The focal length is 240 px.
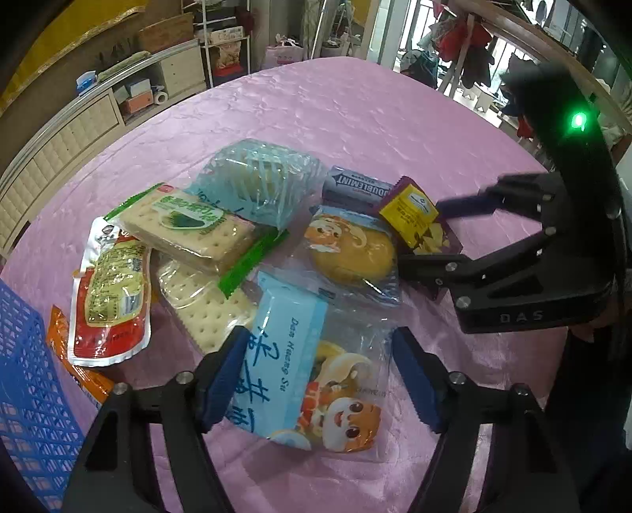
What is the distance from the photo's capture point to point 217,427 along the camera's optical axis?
10.4 centimetres

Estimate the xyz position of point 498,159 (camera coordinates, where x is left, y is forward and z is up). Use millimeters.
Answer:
(-268, 264, 158)

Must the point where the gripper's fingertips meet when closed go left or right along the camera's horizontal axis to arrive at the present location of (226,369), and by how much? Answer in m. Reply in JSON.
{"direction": "left", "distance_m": 0.035}

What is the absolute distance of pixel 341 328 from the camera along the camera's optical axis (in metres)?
0.111

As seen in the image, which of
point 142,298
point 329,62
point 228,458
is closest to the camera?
point 228,458

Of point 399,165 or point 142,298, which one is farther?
point 399,165

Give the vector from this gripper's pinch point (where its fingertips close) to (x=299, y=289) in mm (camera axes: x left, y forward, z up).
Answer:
(10, -11, 22)

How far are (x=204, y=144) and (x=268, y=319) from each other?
8.44 inches

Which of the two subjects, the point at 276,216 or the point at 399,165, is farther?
the point at 399,165

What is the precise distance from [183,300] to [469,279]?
153 mm

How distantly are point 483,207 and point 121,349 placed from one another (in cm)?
25.9

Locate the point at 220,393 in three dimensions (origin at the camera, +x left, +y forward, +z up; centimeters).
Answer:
(3.6, 7.3, -4.7)

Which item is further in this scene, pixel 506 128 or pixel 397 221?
pixel 506 128

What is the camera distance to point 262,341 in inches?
3.87

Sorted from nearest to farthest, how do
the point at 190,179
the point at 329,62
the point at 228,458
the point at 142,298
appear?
the point at 228,458
the point at 142,298
the point at 190,179
the point at 329,62

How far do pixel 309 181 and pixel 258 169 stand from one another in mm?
34

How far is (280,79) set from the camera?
31.3cm

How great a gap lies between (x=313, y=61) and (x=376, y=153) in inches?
14.55

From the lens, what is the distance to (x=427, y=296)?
6.01 inches

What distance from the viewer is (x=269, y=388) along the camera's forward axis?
0.088m

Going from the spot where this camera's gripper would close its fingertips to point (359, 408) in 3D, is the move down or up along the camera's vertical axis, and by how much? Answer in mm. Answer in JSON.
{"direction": "down", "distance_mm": 27}

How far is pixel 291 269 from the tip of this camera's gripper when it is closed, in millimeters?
35

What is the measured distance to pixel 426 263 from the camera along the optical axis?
131 millimetres

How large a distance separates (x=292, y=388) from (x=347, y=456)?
2.48 inches

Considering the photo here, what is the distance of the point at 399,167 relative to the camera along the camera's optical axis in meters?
0.216

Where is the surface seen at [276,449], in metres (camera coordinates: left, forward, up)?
(0.023, 0.102, -0.101)

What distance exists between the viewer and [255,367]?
9.2 cm
